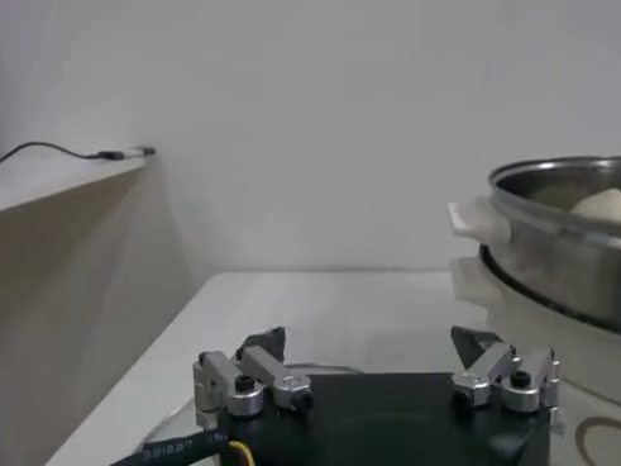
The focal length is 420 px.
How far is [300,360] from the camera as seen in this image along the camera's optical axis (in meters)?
0.492

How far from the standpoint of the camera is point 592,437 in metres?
0.272

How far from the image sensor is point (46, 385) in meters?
0.894

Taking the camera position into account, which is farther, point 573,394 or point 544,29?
point 544,29

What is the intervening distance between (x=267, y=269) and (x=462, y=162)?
14.72 inches

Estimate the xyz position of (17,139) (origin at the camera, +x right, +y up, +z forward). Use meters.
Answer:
(-0.495, 0.157, 0.746)

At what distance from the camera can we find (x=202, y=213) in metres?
0.731

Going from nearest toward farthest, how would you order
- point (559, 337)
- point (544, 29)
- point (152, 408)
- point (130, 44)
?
point (559, 337)
point (152, 408)
point (544, 29)
point (130, 44)

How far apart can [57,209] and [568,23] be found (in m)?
0.873

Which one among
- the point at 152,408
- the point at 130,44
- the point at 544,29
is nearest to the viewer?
the point at 152,408

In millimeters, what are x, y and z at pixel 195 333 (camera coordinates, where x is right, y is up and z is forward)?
(-152, -134, 568)

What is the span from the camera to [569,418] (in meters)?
0.284

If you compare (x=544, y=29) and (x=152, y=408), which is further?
(x=544, y=29)

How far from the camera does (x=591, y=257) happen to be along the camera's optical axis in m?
0.246

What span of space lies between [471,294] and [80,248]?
27.84 inches

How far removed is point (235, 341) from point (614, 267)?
43.2cm

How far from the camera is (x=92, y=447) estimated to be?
398 millimetres

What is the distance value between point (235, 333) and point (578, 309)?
0.415 metres

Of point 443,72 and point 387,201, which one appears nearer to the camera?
point 443,72

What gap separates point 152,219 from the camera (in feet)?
2.456

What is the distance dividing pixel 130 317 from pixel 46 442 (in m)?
0.399

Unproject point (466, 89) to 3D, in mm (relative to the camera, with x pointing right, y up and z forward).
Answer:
(233, 214, 603)

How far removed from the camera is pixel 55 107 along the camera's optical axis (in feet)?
2.355
